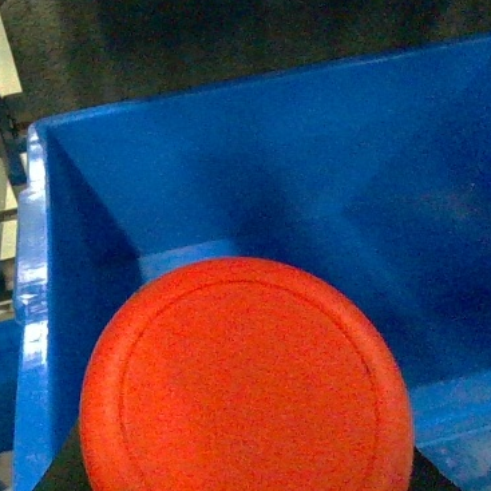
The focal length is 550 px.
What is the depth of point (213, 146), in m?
0.499
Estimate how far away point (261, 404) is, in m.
0.065
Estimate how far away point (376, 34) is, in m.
0.488
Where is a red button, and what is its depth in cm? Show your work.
Pixel: (246, 406)
Edges: (80, 401), (408, 401)
Size in pixels = 408 − 80 = 328 px
Actual size ≈ 4.1 cm
Depth = focal length × actual size ÷ size in pixels = 550 × 4.1 ÷ 328 = 6.9 cm
